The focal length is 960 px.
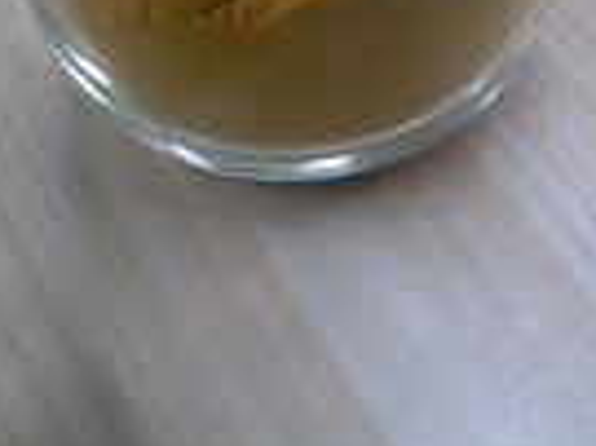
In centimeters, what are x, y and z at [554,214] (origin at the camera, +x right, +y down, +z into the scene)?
(3.7, -0.1, 13.7)

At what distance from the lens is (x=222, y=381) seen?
4.92 inches

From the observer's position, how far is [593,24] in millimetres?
155

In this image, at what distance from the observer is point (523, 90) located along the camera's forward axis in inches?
5.82

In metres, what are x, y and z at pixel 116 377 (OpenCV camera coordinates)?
(-0.023, 0.020, 0.125)

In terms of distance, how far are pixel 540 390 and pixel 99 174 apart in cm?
6.9

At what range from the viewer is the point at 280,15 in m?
0.105

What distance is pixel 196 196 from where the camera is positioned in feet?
0.457

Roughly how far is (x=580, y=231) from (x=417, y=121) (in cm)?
2.9

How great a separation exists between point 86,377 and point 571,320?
0.213 ft

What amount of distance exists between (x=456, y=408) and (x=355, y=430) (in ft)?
0.044

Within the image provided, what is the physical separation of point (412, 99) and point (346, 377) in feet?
0.122

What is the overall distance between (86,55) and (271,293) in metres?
0.039

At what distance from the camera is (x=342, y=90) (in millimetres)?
119

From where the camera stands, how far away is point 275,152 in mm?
129

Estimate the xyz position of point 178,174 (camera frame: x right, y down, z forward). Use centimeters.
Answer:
(-1.7, -0.7, 14.1)

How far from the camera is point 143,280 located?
0.133 meters

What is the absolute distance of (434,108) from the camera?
5.07 inches
